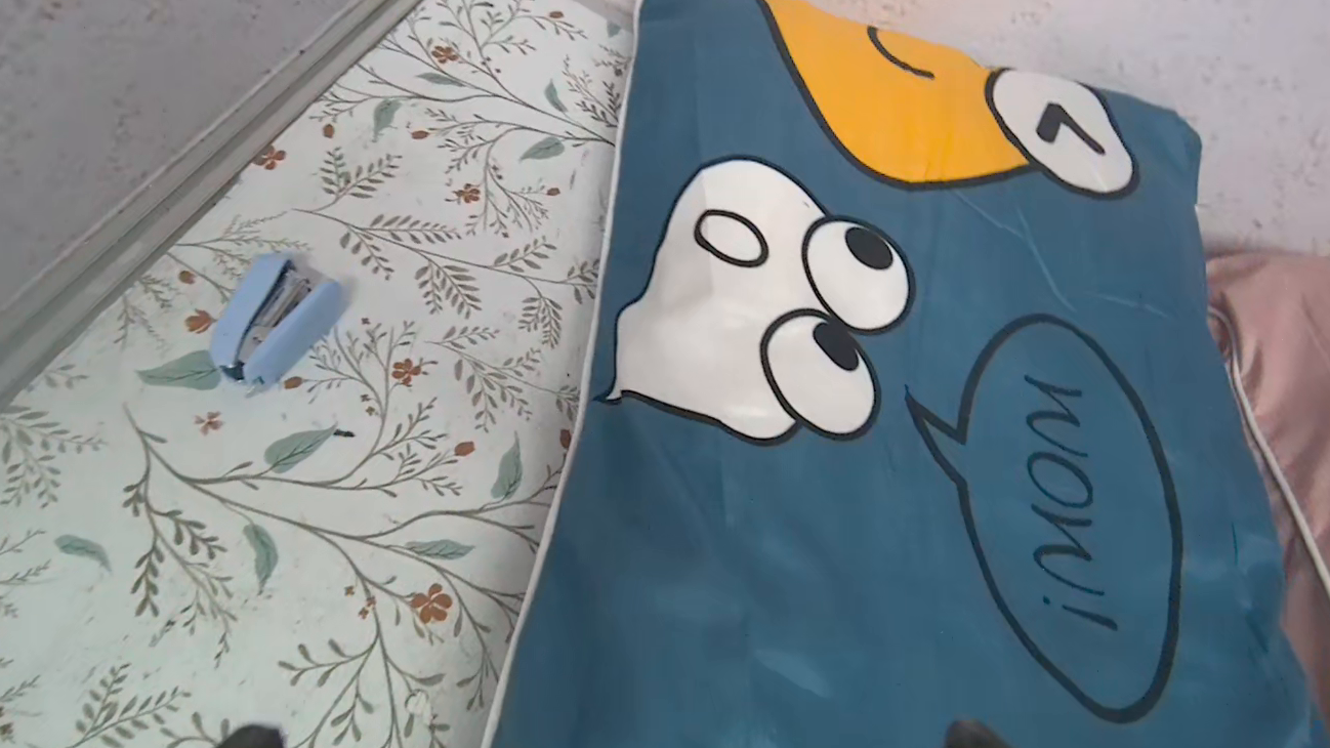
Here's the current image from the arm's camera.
The stapler — real length, in centimetres? Number only.
6.2
What is the distance between the camera and the stapler, in centimetres? Number only.
31.4
